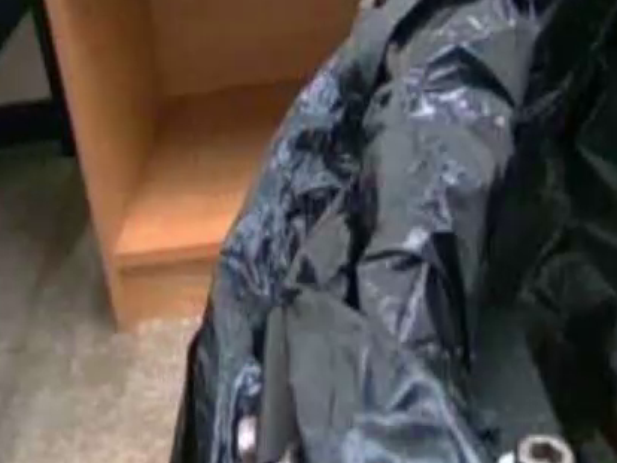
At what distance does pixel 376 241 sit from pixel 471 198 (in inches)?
0.60

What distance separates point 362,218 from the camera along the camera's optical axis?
0.120 meters

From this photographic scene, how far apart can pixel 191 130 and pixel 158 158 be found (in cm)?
6.0

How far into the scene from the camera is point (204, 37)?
949 millimetres

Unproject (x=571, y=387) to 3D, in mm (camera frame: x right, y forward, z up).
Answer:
(71, 193, -32)

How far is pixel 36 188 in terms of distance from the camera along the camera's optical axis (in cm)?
96.2

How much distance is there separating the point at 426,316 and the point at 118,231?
2.169ft

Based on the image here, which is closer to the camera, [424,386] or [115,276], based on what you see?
[424,386]

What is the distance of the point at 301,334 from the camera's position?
0.346ft

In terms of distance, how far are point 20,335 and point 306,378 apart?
71.9 cm

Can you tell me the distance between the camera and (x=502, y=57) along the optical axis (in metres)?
0.123

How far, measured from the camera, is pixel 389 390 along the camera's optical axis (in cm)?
9.4

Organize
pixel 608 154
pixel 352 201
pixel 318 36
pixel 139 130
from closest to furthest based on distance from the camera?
pixel 352 201 → pixel 608 154 → pixel 139 130 → pixel 318 36

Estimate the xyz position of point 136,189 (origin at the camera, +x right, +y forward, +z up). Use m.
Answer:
(-0.187, 0.794, 0.033)

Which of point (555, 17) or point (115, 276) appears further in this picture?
point (115, 276)

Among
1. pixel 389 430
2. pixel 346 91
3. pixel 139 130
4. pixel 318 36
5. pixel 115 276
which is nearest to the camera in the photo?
pixel 389 430

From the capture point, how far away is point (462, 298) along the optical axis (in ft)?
0.353

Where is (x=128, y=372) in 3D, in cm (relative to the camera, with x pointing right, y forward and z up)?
(-17.5, 70.1, -10.4)

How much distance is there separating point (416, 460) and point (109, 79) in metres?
0.684

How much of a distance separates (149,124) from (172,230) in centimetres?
17.8

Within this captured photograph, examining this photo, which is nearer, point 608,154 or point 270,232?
point 270,232

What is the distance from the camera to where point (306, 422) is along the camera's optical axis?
0.316 ft

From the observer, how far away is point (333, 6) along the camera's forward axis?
93.9cm
